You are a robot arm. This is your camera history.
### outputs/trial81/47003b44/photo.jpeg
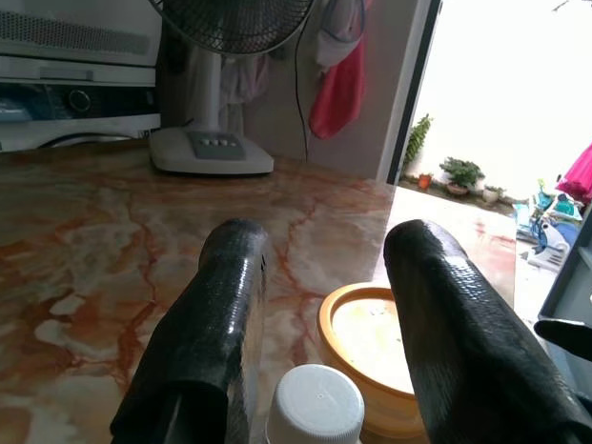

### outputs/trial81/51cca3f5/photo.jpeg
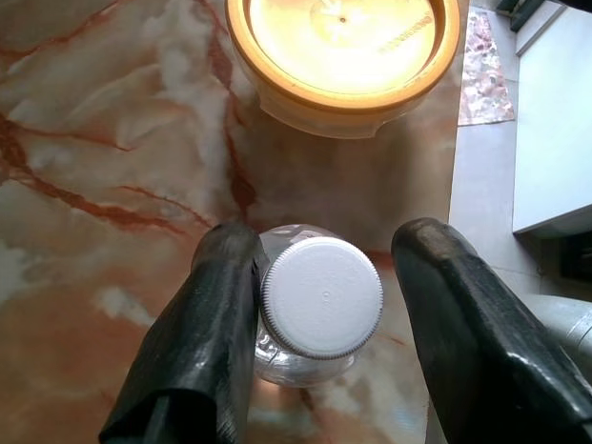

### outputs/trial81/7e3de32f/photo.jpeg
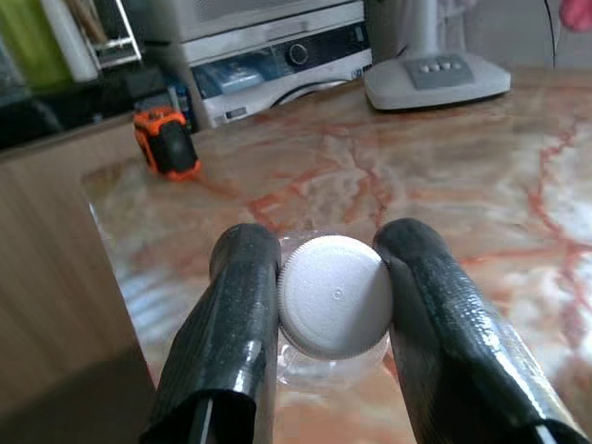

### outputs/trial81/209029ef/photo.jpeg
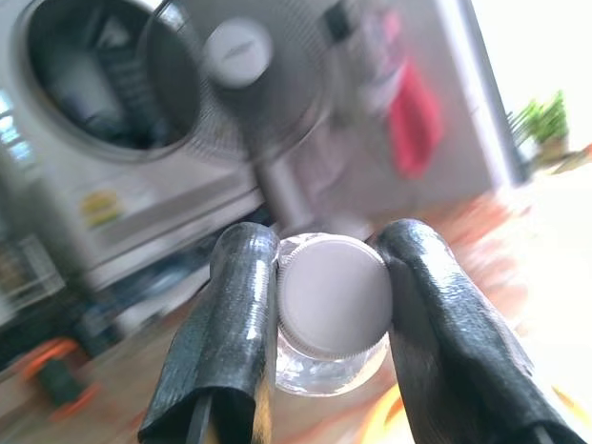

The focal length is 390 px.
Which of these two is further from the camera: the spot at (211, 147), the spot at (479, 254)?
the spot at (211, 147)
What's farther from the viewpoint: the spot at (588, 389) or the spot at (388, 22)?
the spot at (388, 22)
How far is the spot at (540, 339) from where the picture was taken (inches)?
~12.4 inches
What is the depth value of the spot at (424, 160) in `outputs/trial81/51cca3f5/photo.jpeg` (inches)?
~10.0 inches
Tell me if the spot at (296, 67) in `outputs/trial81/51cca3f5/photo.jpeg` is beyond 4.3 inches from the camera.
yep
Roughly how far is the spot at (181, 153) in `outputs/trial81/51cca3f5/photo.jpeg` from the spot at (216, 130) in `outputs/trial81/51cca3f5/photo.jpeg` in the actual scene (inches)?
~1.1 inches
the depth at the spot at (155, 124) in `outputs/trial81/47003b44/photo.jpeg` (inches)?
~46.5 inches
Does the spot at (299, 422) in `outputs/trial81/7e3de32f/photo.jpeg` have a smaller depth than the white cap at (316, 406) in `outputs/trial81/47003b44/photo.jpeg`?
nope
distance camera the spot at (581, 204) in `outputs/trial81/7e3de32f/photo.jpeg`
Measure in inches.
~14.5 inches
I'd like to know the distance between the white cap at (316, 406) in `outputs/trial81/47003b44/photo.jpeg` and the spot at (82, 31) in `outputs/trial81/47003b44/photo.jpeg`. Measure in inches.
~42.6 inches
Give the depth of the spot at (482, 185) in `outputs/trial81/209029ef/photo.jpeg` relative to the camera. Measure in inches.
~35.2 inches
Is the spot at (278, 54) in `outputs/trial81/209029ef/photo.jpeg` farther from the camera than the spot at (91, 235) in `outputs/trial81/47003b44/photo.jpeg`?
yep
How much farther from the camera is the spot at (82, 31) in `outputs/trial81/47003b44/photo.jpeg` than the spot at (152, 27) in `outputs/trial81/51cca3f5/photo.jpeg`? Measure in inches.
25.8 inches
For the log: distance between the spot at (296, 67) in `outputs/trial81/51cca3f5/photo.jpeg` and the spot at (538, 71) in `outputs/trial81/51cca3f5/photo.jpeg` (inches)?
~44.8 inches
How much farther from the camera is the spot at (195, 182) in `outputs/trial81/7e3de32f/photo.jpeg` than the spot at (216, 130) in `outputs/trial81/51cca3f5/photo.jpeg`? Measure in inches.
12.7 inches
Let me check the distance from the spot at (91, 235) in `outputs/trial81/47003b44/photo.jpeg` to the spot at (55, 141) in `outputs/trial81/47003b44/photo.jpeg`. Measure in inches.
~23.3 inches
